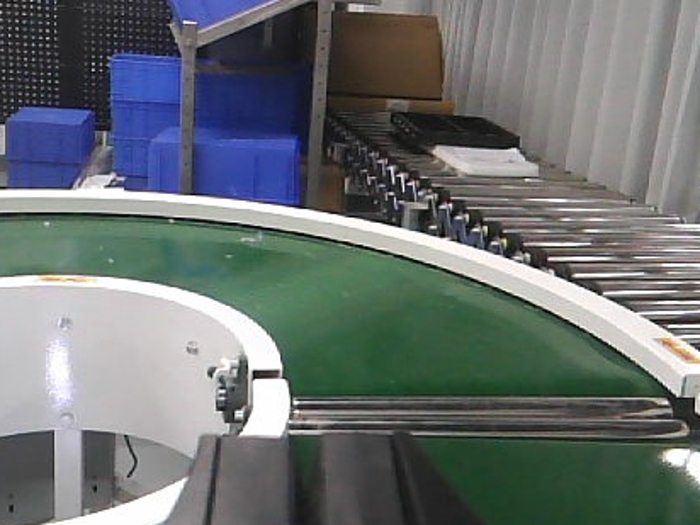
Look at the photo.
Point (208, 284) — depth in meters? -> approximately 1.34 meters
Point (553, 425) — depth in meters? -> approximately 0.97 meters
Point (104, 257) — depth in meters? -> approximately 1.43 meters
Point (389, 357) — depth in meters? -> approximately 1.12 meters
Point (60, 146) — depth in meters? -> approximately 3.71 meters
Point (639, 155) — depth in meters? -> approximately 2.55 meters
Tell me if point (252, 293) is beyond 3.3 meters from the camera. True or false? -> false
